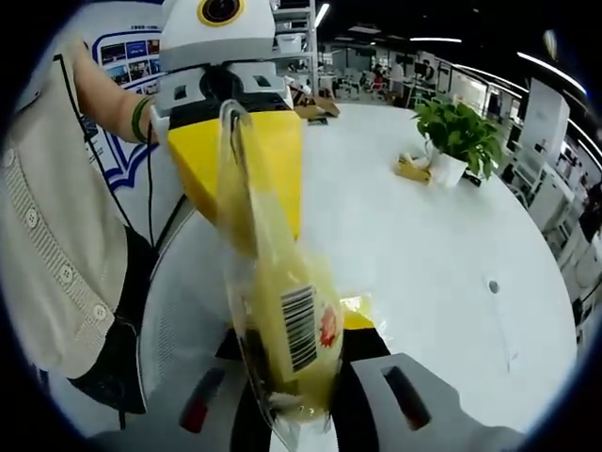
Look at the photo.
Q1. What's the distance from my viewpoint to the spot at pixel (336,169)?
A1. 694 millimeters.

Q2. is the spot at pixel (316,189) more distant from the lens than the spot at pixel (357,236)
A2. Yes.

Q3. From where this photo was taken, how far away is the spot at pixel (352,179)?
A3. 645 millimeters.

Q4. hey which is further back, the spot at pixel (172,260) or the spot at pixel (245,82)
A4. The spot at pixel (172,260).

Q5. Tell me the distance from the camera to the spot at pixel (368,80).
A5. 4483 millimeters.

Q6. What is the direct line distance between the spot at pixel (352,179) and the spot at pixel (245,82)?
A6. 595 millimeters.

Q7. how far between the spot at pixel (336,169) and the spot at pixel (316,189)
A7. 145 millimeters.

